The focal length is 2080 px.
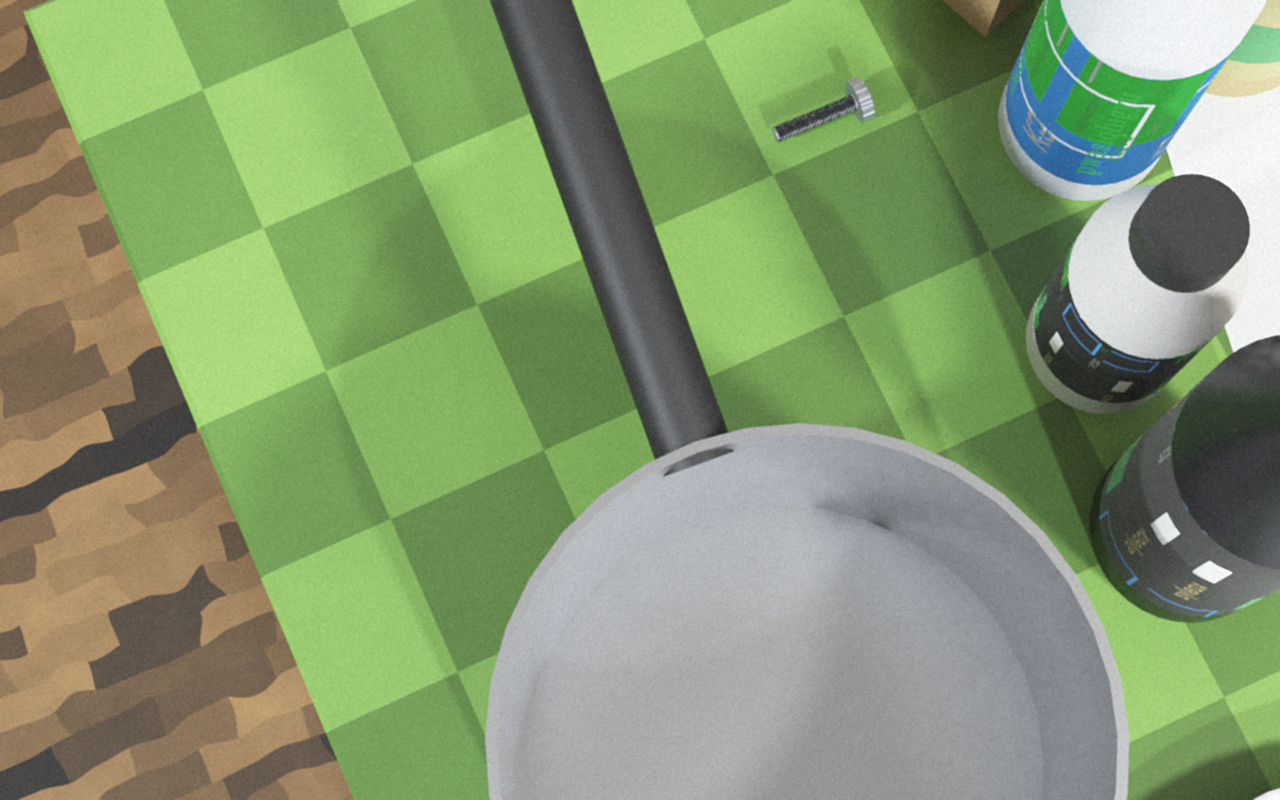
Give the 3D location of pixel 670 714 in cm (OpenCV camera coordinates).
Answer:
(0.9, 9.7, 64.0)

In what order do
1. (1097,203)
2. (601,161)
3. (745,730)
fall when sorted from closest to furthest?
(601,161) < (745,730) < (1097,203)

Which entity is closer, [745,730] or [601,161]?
[601,161]

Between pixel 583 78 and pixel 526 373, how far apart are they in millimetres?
127

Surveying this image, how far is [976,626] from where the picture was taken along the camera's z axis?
64.7 cm

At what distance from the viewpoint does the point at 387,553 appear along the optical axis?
2.153 feet

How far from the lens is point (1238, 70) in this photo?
67.0 cm

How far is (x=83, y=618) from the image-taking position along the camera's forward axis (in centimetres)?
149.3

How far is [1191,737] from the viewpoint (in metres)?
0.643

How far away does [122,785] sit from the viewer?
146.5cm

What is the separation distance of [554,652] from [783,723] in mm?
74

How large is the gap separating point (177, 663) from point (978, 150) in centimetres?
95.1

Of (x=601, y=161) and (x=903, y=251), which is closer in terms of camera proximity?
(x=601, y=161)

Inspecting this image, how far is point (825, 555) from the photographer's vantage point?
652 millimetres

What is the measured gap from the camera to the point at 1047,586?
57.7 cm

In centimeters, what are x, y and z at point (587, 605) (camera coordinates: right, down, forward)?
(-1.6, 6.4, 64.8)

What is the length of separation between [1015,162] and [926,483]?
148 mm
